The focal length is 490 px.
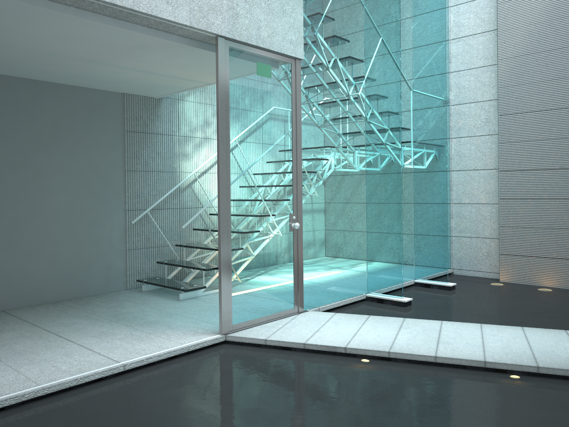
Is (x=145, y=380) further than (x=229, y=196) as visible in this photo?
No

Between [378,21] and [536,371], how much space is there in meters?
3.23

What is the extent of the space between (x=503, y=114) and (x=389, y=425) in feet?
14.1

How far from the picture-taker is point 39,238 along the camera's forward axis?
4.40 metres

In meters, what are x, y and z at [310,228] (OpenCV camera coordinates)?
(0.22, 0.27, 4.09)

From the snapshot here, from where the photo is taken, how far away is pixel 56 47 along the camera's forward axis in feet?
11.3

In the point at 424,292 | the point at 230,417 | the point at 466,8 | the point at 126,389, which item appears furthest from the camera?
the point at 466,8

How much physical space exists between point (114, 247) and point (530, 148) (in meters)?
4.48

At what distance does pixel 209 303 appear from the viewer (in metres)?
4.34

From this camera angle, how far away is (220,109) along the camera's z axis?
3363 millimetres

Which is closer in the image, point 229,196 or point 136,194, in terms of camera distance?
point 229,196

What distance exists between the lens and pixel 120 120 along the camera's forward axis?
16.3 feet

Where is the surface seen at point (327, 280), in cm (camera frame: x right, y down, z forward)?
(37, 72, 424)

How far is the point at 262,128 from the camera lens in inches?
145

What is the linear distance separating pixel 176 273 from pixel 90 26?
310 cm

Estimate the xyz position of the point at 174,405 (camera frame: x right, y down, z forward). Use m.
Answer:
(-0.54, 1.02, 2.40)

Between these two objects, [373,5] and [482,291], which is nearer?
[373,5]

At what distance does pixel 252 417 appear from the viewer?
227cm

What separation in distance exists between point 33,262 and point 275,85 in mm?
2653

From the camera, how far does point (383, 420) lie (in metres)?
2.22

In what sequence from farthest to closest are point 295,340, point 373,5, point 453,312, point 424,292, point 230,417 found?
1. point 424,292
2. point 373,5
3. point 453,312
4. point 295,340
5. point 230,417

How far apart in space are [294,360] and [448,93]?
424 centimetres

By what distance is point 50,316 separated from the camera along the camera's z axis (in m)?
3.95
